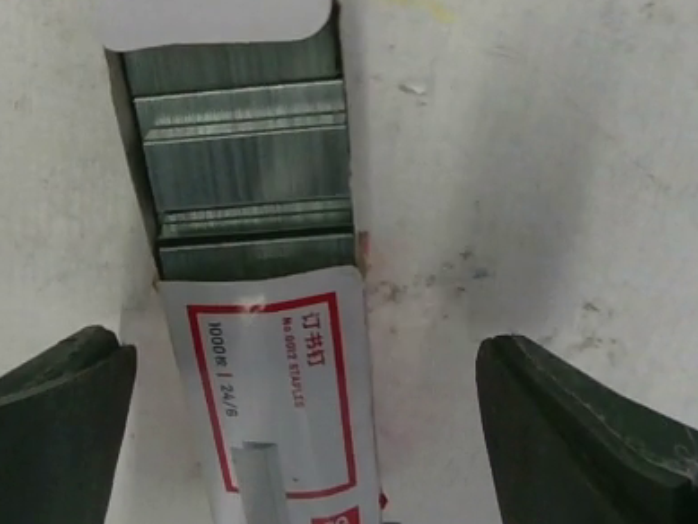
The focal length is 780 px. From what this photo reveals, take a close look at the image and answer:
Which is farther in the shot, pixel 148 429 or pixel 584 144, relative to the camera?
pixel 148 429

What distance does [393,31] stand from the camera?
0.426ft

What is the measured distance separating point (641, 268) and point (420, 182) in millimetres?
47

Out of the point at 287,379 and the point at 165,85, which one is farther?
the point at 287,379

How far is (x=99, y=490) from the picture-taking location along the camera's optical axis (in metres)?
0.13

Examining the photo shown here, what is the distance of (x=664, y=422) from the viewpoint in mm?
99

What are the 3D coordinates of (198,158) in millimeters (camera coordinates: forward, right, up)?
(124, -24, 17)

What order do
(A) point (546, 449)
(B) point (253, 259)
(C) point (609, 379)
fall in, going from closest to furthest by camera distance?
1. (A) point (546, 449)
2. (B) point (253, 259)
3. (C) point (609, 379)

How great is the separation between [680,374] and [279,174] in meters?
0.10

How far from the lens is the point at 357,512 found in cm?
15.6

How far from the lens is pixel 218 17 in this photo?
11.0 cm

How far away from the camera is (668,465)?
0.08 meters

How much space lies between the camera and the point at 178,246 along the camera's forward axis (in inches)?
5.18

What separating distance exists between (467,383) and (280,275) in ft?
0.18

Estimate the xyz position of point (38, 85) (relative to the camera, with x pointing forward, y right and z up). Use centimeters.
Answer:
(13.3, -5.4, 3.1)

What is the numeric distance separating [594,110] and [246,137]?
0.06 meters

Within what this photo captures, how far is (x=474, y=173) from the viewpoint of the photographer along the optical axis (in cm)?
14.2

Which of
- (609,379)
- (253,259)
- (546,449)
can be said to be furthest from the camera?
(609,379)

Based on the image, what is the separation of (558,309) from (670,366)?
0.03 metres

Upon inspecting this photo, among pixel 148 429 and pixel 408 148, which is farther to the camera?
pixel 148 429

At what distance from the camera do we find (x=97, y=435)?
0.428ft

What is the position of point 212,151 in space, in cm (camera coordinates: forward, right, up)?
(12.4, -2.2, 1.8)
